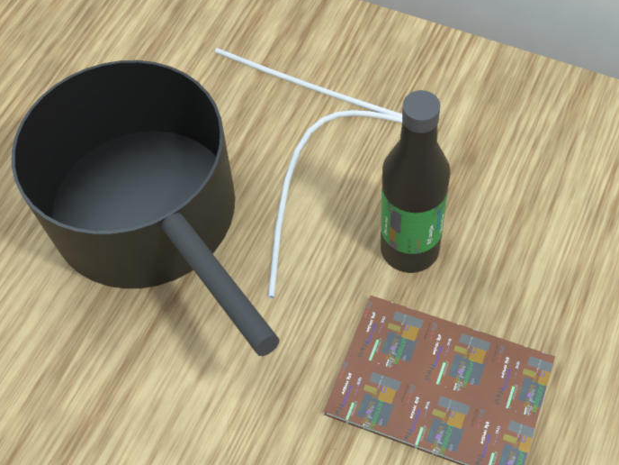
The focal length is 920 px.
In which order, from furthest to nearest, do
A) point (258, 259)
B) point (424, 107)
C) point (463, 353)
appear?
point (258, 259)
point (463, 353)
point (424, 107)

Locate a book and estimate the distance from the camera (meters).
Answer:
[442, 388], 0.844 meters

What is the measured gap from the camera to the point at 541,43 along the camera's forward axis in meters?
1.129

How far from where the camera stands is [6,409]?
34.24 inches

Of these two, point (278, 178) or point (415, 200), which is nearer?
point (415, 200)

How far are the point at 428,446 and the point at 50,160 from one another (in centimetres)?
47.6

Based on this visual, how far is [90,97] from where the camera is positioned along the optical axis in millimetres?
951

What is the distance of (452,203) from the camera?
955 mm

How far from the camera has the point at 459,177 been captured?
0.971 meters

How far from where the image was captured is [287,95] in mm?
1038

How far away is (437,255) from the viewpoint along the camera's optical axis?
36.18 inches

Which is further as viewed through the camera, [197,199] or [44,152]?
[44,152]

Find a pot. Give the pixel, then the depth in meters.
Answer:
[132, 175], 0.990 meters

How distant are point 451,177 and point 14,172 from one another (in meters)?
0.436

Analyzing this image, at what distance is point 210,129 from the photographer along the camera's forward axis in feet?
3.133

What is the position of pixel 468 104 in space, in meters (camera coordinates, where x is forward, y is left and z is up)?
(1.018, -0.176, 0.142)

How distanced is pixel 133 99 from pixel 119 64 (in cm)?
5.5

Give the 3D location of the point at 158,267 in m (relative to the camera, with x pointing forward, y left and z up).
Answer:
(0.895, 0.145, -0.033)

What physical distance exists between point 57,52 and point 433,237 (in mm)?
514

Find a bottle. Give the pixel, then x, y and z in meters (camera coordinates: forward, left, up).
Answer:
(415, 188), at (0.791, -0.091, 0.037)
